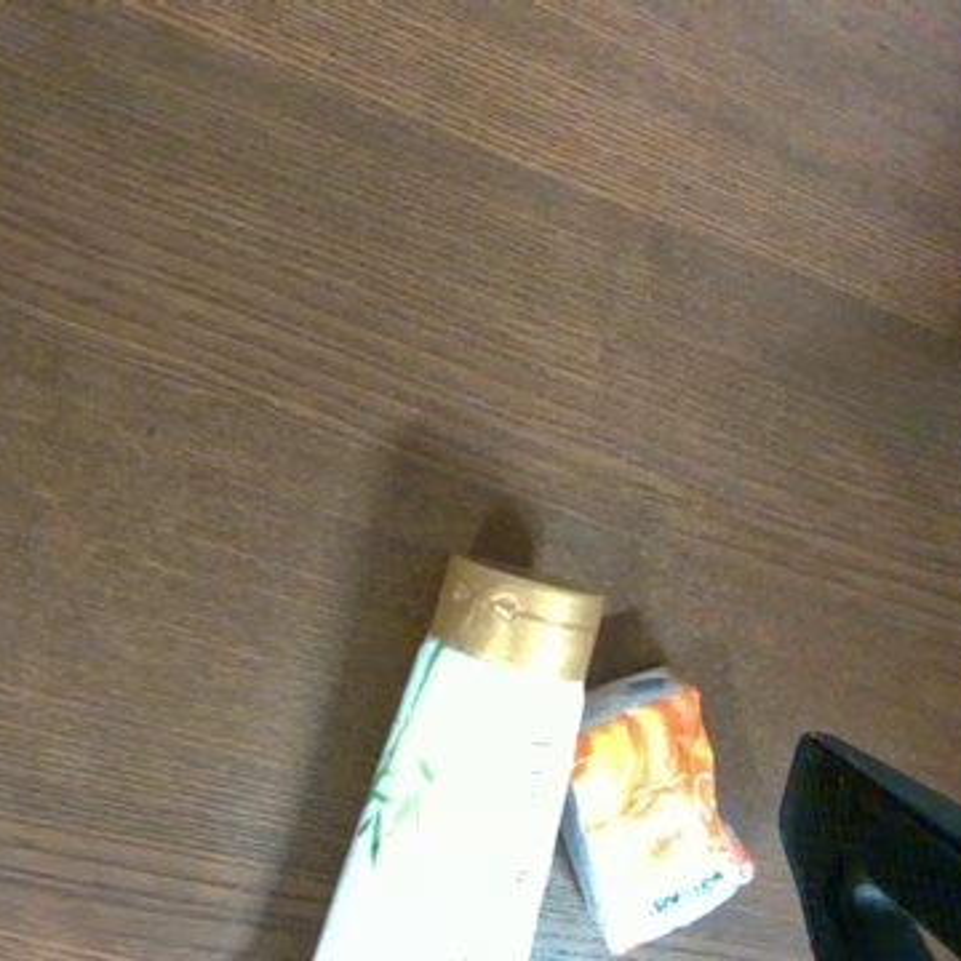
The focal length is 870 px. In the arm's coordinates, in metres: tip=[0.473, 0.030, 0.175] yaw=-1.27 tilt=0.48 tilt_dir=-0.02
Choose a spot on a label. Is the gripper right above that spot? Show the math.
Label: at (447, 868)
Going straight down, the gripper lands at: (266, 584)
Gap right in the picture ≈ 0.049 m
Gap up in the picture ≈ -0.075 m
Picture right, in the arm's axes = (cos(yaw), sin(yaw)) = (cos(-1.27), sin(-1.27)) = (0.296, -0.955)
Picture up, in the arm's axes = (-sin(yaw), cos(yaw)) = (0.955, 0.296)
Move = gap right * picture right + gap up * picture up = 0.049 * (0.296, -0.955) + (-0.075) * (0.955, 0.296) = (-0.057, -0.069) m
Goal = tip + move = (0.473, 0.030) + (-0.057, -0.069) = (0.416, -0.039) m
Length of the move = sqrt((-0.057)^2 + (-0.069)^2) = 0.089 m
Lined up (within 0.02 m)? 0.089 >= 0.02, so no
